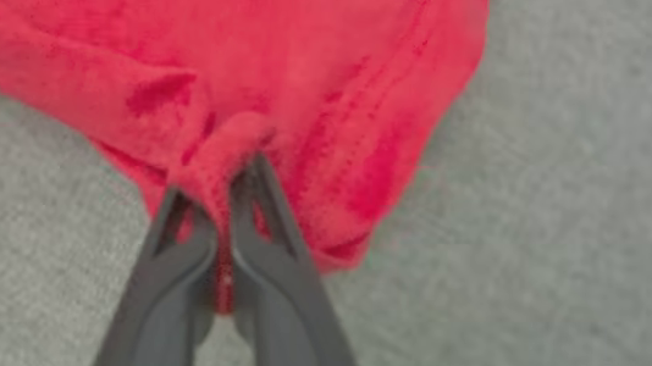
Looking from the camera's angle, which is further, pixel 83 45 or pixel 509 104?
pixel 509 104

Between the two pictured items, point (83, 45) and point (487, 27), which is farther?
point (487, 27)

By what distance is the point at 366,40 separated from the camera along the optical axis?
0.519ft

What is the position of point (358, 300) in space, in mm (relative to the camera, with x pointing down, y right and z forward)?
(28, 7, 152)

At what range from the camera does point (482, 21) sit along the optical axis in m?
0.169

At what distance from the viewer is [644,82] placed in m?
0.181

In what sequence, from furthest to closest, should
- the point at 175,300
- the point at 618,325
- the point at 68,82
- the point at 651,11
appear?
the point at 651,11 → the point at 618,325 → the point at 68,82 → the point at 175,300

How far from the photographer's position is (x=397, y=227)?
0.157 metres

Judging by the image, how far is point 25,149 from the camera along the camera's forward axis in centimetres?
14.5

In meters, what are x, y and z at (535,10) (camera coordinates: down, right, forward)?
(-0.050, 0.059, 0.180)

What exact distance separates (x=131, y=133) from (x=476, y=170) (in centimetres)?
8.9

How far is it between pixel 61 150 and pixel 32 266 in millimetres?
30

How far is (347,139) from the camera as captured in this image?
14.9 cm

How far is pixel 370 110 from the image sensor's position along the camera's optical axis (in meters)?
0.152

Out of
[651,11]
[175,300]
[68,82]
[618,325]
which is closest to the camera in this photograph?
[175,300]

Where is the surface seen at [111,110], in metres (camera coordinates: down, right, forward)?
(-0.018, -0.052, 0.139)

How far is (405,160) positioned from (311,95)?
2.8cm

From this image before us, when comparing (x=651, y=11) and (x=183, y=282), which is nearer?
(x=183, y=282)

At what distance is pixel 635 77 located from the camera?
0.593 ft

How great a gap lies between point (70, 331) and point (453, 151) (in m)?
0.107

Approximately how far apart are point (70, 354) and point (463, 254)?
0.325ft

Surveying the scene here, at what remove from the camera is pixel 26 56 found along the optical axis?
13.9cm

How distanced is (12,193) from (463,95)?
0.398 feet
